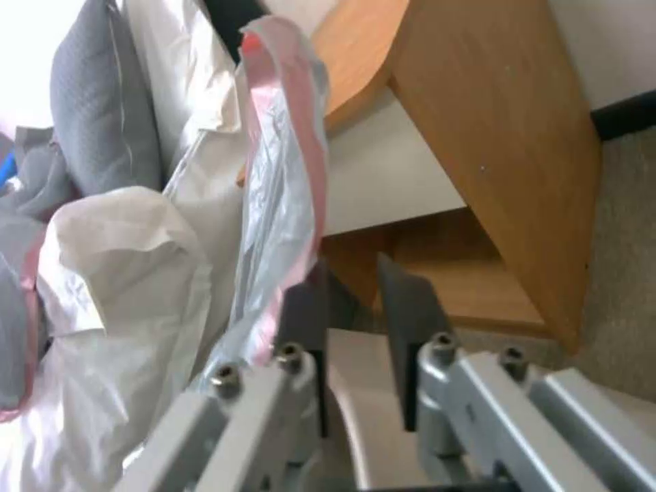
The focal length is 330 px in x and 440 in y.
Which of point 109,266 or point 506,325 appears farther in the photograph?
point 506,325

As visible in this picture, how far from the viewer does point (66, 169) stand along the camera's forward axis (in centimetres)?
73.7

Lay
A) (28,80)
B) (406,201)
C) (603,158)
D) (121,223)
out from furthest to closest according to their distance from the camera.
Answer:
(28,80) > (603,158) > (121,223) > (406,201)

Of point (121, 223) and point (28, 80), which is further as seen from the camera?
point (28, 80)

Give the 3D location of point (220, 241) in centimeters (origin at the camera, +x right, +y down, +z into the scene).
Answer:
(-20.8, -0.8, 64.2)

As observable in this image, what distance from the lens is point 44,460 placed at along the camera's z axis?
48.0 centimetres

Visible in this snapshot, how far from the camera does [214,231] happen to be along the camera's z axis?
640mm

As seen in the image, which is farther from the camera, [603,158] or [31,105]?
[31,105]

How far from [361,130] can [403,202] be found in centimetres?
9.9

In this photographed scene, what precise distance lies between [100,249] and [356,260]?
0.485 meters

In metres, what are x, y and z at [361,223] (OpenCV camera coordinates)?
(0.050, -0.028, 0.518)

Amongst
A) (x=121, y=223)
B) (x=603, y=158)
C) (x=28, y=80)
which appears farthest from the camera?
(x=28, y=80)

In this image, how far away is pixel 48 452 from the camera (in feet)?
1.580

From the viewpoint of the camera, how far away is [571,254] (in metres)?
0.503

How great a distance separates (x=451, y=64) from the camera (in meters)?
0.355

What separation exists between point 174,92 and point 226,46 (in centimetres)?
14.2

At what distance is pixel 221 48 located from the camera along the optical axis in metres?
0.716

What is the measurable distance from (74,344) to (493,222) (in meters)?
0.624

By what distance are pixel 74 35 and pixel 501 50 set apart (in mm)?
769

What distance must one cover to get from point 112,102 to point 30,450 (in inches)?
18.52

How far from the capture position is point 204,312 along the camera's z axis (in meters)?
0.584

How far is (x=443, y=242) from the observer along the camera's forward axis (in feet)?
2.283

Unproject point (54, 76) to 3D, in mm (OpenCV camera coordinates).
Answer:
(-578, -268, 697)
